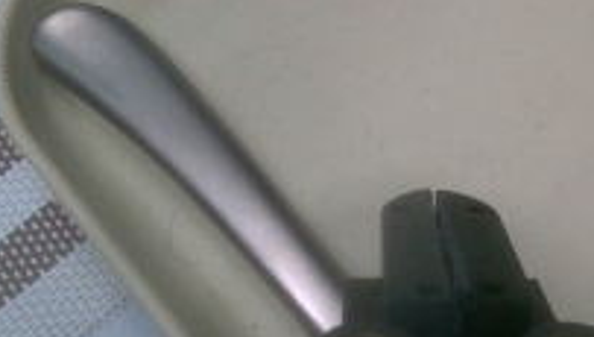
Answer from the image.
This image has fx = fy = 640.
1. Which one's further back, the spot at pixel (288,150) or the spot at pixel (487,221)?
The spot at pixel (288,150) sits farther back.
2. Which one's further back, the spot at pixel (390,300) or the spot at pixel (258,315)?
The spot at pixel (258,315) sits farther back.
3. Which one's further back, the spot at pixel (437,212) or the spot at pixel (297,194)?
The spot at pixel (297,194) sits farther back.
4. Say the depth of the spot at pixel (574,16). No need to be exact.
About 5 inches.
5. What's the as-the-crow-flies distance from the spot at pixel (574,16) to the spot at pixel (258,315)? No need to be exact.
Around 3 inches, point to point.
